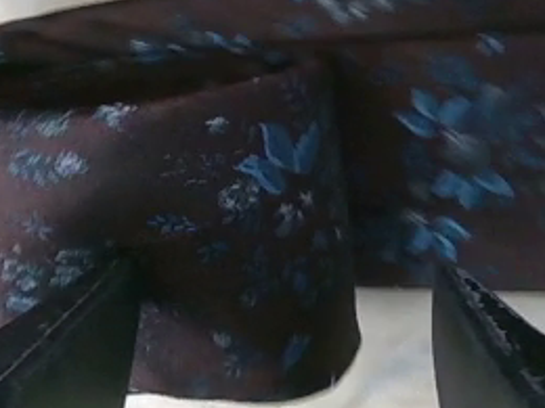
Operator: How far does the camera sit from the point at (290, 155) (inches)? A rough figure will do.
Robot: Roughly 5 in.
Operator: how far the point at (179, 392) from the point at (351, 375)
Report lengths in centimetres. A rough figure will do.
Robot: Roughly 6 cm.
